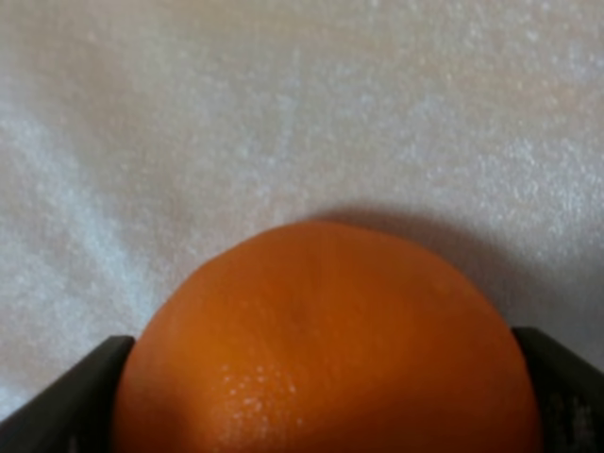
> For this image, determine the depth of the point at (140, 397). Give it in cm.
roughly 8.7 cm
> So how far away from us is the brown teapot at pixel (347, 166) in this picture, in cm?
The camera can't see the brown teapot from here.
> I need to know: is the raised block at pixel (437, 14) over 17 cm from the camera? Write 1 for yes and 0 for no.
No raised block in view, so I can't say.
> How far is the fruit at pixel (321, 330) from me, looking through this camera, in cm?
roughly 7.9 cm
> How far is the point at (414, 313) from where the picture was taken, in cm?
roughly 8.2 cm
